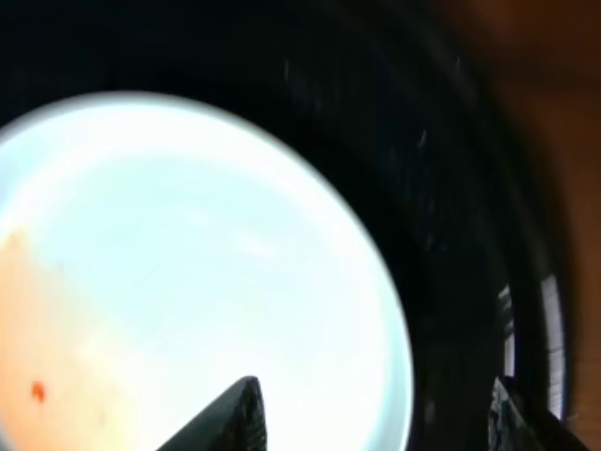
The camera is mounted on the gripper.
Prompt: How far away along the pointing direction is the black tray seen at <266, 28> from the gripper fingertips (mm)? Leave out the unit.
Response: 117

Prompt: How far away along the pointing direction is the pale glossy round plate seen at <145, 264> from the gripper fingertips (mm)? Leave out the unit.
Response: 100

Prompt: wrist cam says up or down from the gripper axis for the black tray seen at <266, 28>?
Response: up

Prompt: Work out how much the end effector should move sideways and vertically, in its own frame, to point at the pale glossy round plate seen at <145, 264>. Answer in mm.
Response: left: 84, down: 22

